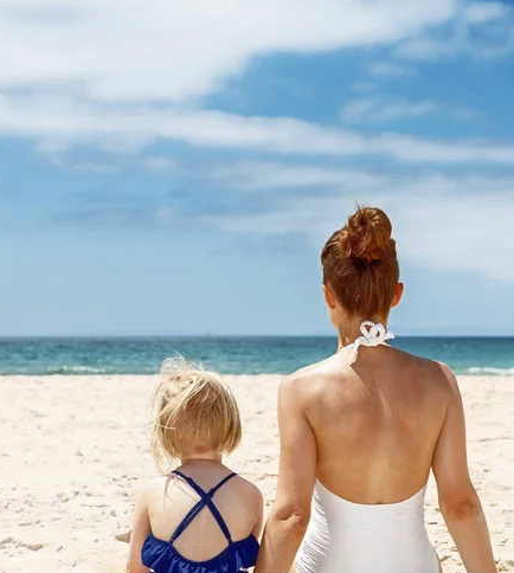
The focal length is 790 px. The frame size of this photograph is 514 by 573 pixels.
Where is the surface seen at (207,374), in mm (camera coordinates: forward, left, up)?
(3174, 197, -355)

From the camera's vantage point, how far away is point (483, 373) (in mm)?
28256

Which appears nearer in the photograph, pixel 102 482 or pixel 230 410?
pixel 230 410

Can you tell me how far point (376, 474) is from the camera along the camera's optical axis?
116 inches

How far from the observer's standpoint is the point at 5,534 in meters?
4.75

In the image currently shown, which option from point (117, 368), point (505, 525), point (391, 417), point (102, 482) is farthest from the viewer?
point (117, 368)

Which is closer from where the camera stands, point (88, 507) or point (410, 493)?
point (410, 493)

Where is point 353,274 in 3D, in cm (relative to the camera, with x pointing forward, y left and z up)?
(291, -36, 5)

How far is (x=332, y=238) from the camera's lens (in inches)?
116

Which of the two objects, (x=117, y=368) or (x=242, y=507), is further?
(x=117, y=368)

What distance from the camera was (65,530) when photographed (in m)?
4.89

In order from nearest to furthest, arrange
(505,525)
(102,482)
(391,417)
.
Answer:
(391,417) → (505,525) → (102,482)

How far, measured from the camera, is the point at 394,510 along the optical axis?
2999 millimetres

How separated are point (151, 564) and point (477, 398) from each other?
9395mm

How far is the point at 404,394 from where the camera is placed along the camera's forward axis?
2942 mm

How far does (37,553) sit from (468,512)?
2.60 metres

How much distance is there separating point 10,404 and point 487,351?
1828 inches

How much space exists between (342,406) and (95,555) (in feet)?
7.32

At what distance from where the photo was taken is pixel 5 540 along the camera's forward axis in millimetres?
4624

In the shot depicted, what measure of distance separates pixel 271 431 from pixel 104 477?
253 centimetres

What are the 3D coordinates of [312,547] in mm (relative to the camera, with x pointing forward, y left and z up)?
(3180, -224, -1061)

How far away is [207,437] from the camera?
124 inches

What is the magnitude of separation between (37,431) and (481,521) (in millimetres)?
6431
